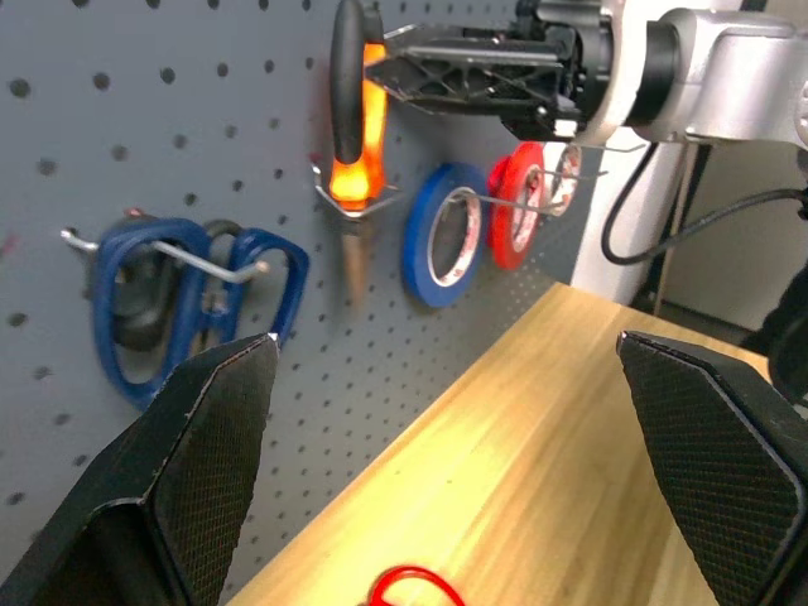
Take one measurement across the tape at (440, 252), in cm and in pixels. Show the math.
Physical span ≈ 11.3 cm
Endpoints: (430, 306), (459, 164)
Span in pixels = √((459 - 430)² + (306 - 164)²) = 145 px
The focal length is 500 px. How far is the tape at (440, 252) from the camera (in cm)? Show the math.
Distance = focal length · physical span / span in pixels = 500 · 11.3 / 145 = 39.0 cm
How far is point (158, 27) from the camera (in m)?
0.186
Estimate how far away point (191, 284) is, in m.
0.194
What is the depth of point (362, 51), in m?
0.232
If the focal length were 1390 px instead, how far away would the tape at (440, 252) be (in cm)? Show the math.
Distance = focal length · physical span / span in pixels = 1390 · 11.3 / 145 = 108.3 cm
